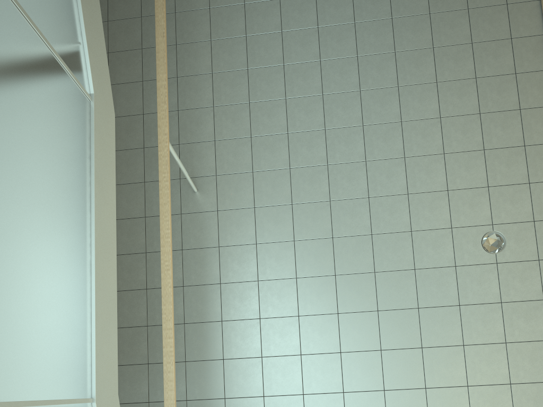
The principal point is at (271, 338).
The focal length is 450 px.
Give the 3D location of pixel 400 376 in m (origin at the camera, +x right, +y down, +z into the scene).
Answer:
(1.03, 0.31, 3.60)

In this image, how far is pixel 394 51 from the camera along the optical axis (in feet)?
12.8

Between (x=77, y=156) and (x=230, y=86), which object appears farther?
(x=230, y=86)

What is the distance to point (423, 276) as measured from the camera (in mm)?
3668

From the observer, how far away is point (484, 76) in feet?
12.5

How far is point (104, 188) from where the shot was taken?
235 cm

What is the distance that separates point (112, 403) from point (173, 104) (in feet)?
9.88

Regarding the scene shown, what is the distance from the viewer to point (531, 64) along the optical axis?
3.78m

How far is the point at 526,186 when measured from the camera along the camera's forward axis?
12.0 ft

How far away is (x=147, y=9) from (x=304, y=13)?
146 cm

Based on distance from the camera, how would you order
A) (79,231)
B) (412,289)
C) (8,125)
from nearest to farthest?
(8,125) < (79,231) < (412,289)

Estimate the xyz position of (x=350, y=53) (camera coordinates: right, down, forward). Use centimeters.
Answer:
(69, -250, 395)

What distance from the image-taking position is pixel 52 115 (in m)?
1.92

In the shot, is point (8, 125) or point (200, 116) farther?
point (200, 116)

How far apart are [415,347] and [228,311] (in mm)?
1560

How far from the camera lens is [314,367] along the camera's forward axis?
3669mm

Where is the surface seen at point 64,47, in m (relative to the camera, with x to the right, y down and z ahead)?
(-0.95, -1.33, 2.07)

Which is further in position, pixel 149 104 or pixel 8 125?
pixel 149 104

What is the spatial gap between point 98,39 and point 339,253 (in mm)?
2200

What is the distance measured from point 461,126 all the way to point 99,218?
3.11m

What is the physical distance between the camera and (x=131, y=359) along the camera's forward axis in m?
3.82

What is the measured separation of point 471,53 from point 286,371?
3.14 meters

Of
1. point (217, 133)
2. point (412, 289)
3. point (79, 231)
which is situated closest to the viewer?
point (79, 231)
